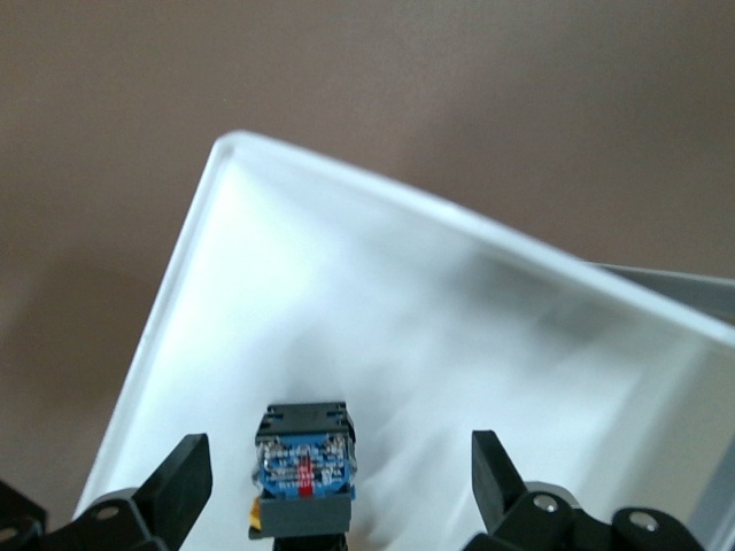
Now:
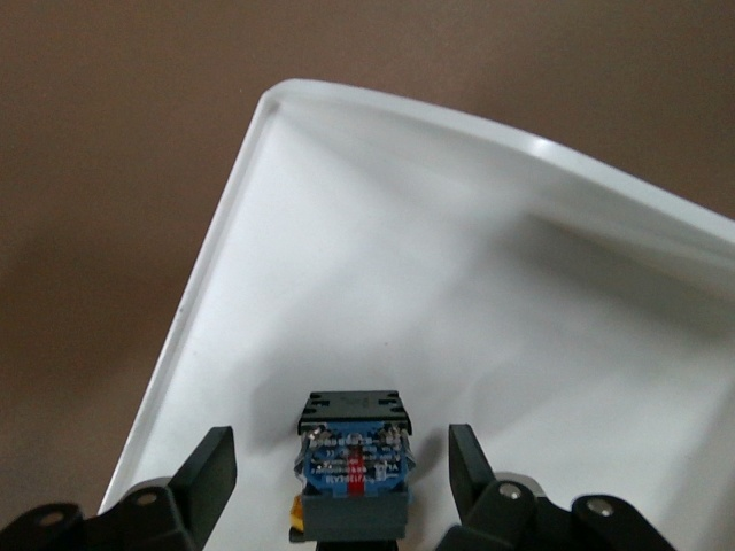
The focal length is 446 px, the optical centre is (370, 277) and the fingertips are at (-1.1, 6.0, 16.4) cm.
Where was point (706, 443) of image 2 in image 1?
[613, 434]
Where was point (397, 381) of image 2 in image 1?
[346, 393]
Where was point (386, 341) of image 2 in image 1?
[338, 359]
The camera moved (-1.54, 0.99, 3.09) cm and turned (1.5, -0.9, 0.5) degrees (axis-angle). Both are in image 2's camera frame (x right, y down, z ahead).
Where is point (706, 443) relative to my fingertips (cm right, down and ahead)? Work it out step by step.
In image 1: (613, 434)
Lens distortion: small
With the camera's turn undone = (613, 434) rotated by (-1.5, 0.9, -0.5) degrees = (626, 446)
Parallax in x = 626 - 706 = -80 px
Pixels from centre = 626 - 370 = 256 px
Depth = (focal length × move right - pixels from centre × move ahead) / parallax = (446 × (-1.54) - 256 × 3.09) / (-80) = (-686.84 - 791.04) / (-80) = -1477.88 / (-80) = 18.5 cm
Right of the camera ≈ 14.1 cm
Down from the camera ≈ 7.0 cm
From the fingertips = (right, down, depth) - fingertips = (14.1, 7.0, 18.5) - (-1.1, 6.0, 16.4) = (15.2, 1.0, 2.1) cm
If I closed now, would that point be between the fingertips? no
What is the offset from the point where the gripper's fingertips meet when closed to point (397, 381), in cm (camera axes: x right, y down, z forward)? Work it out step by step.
In image 1: (346, 393)
Lens distortion: small
With the camera's turn undone = (346, 393) rotated by (-1.5, 0.9, -0.5) degrees = (354, 406)
Parallax in x = 354 - 397 = -43 px
Pixels from centre = 354 - 370 = -16 px
Depth = (focal length × move right - pixels from centre × move ahead) / parallax = (446 × (-1.54) - (-16) × 3.09) / (-43) = (-686.84 - (-49.44)) / (-43) = -637.4 / (-43) = 14.8 cm
Right of the camera = (x - centre x) × depth / focal length = (397 - 370) × 14.8 / 446 = 0.9 cm
Down from the camera = (y - centre y) × depth / focal length = (381 - 277) × 14.8 / 446 = 3.5 cm
From the fingertips = (right, down, depth) - fingertips = (0.9, 3.5, 14.8) - (-1.1, 6.0, 16.4) = (2.0, -2.5, -1.6) cm
If I closed now, would that point be between the fingertips? no
